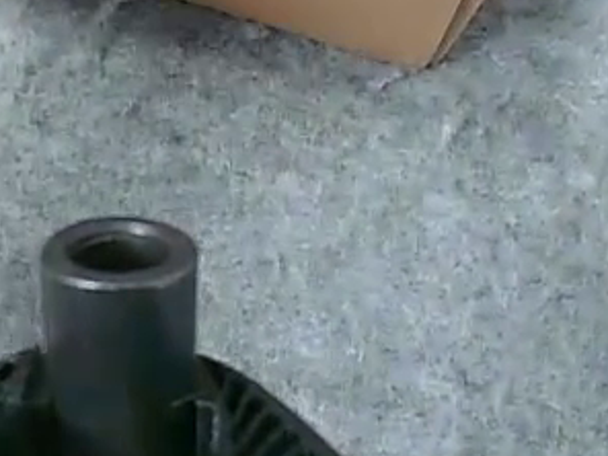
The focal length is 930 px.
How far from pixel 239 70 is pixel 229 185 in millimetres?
41

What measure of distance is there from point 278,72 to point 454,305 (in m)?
0.097

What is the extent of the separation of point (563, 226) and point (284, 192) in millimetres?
89

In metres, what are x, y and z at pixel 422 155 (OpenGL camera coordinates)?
(0.038, 0.024, -0.315)

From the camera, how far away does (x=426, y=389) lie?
0.971 ft

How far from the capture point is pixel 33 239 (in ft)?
0.994

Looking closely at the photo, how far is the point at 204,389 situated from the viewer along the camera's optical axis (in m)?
0.128

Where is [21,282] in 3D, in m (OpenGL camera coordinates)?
(-0.093, -0.018, -0.300)

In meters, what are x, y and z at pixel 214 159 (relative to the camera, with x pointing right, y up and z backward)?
(-0.030, 0.023, -0.311)

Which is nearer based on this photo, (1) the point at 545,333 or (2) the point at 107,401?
(2) the point at 107,401

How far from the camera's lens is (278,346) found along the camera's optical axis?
0.974ft

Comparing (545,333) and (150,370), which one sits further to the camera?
(545,333)

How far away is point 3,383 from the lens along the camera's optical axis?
121 mm

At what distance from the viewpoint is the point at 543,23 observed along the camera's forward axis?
13.03 inches

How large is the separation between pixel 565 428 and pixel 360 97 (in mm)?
123

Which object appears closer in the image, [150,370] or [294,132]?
[150,370]

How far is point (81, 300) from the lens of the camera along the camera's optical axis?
0.377 feet

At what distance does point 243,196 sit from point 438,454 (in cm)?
10.1

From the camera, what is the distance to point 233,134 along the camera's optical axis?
12.33 inches

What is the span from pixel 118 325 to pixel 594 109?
24.3 cm

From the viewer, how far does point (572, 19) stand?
33.1 centimetres
